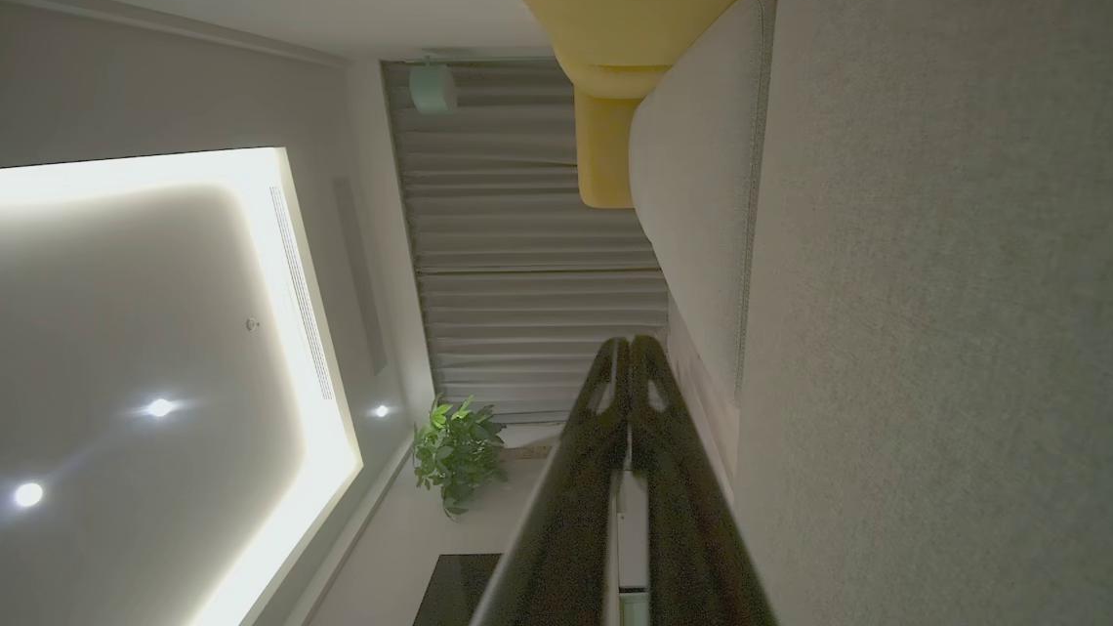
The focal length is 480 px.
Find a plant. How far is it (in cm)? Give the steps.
Position in the image: (457, 443)
Edges: (417, 481), (493, 421)
Span in the image = √((493 − 417)² + (481 − 421)²) = 97 px
Physical span ≈ 74.7 cm
Depth = focal length × physical span / span in the image = 480 × 74.7 / 97 = 369.6 cm
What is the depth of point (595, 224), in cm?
373.4
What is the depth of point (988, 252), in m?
0.15
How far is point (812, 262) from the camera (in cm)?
27.2
